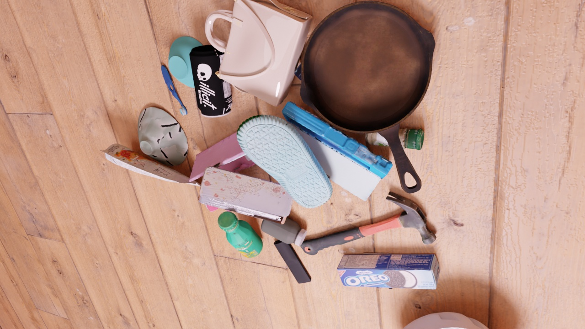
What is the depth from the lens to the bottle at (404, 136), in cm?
82.6
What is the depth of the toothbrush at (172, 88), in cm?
103.8
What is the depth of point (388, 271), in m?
0.944
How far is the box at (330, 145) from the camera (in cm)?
89.8
